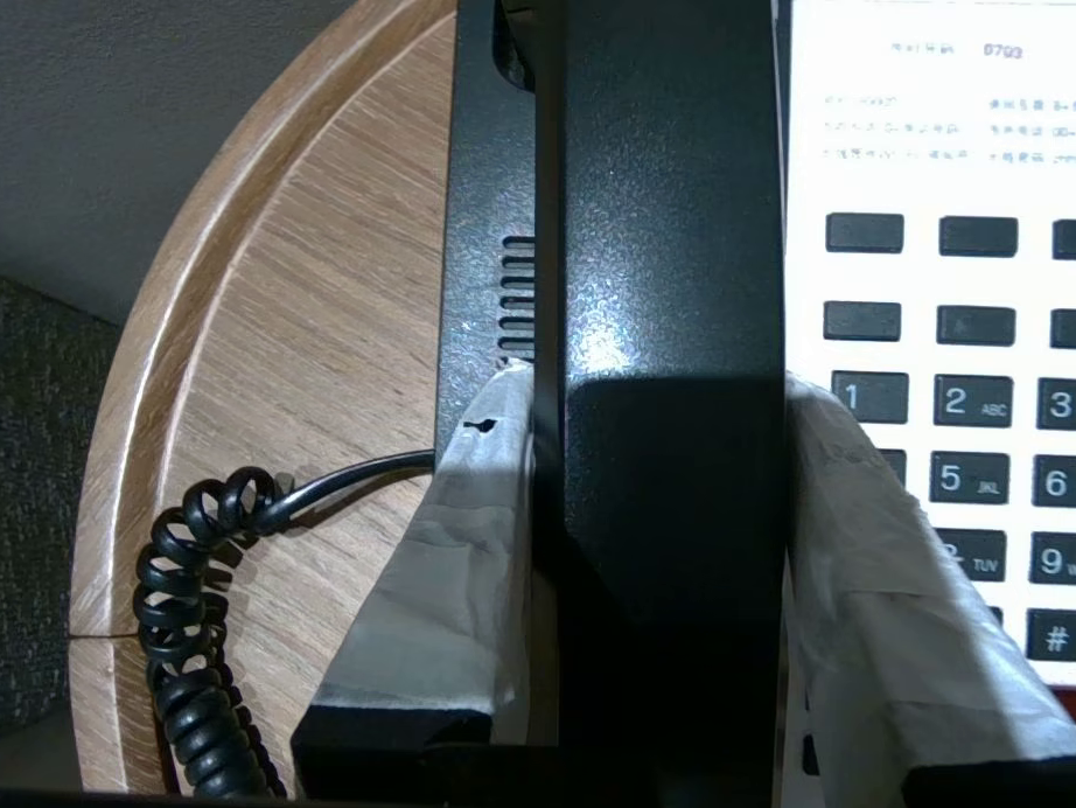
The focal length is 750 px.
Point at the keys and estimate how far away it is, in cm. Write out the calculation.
Location: (972, 402)
Edge pixels: (935, 399), (1011, 402)
Size in pixels = √((1011 - 935)² + (402 - 399)²) = 76 px
Real size ≈ 1.5 cm
Distance from the camera = focal length · real size / size in pixels = 750 · 1.5 / 76 = 14.8 cm
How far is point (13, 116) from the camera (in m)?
0.341
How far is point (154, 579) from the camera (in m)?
0.175
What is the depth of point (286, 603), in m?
0.193
